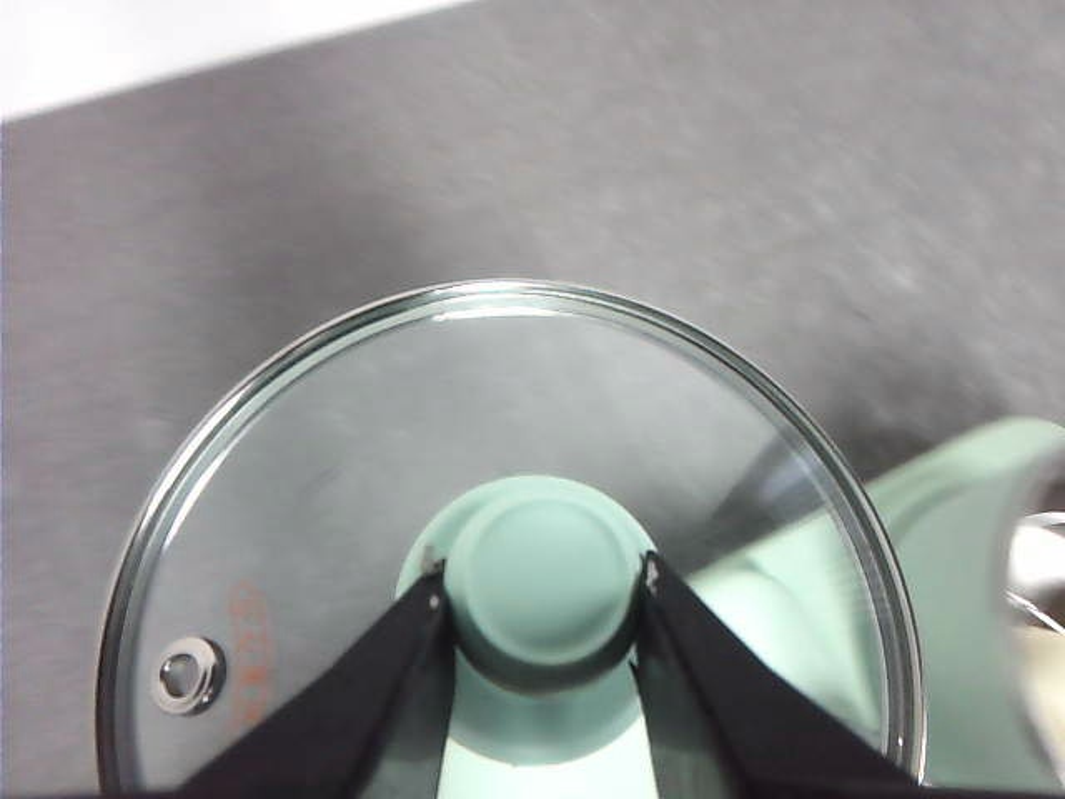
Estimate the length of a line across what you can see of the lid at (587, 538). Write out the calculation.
Physical size: about 14.9 cm
Opposite edges: (132, 538), (884, 538)
Size in pixels = 884 - 132 = 752 px
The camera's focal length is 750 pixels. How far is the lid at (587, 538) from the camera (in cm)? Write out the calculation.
Distance = focal length * physical size / size in pixels = 750 * 14.9 / 752 = 14.9 cm
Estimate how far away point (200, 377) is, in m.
0.367
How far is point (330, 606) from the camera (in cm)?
15.2
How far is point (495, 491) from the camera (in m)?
0.121
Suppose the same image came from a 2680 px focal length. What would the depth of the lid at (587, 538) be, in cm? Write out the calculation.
Distance = focal length * physical size / size in pixels = 2680 * 14.9 / 752 = 53.1 cm
